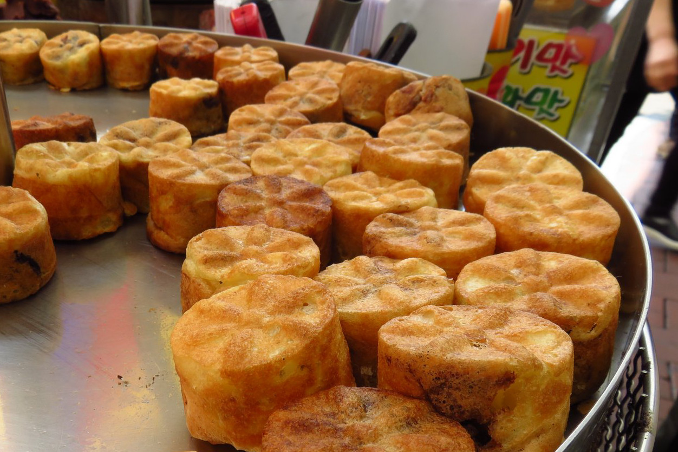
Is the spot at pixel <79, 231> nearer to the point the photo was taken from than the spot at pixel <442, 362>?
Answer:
No.
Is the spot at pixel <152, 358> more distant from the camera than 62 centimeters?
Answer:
No.
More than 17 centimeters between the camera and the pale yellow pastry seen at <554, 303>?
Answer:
Yes.
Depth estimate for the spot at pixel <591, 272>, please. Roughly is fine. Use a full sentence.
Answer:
Looking through the camera, the spot at pixel <591, 272> is about 41 centimeters away.
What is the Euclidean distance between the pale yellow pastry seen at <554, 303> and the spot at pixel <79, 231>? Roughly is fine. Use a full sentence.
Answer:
distance from the pale yellow pastry seen at <554, 303> to the spot at pixel <79, 231> is roughly 24 centimeters
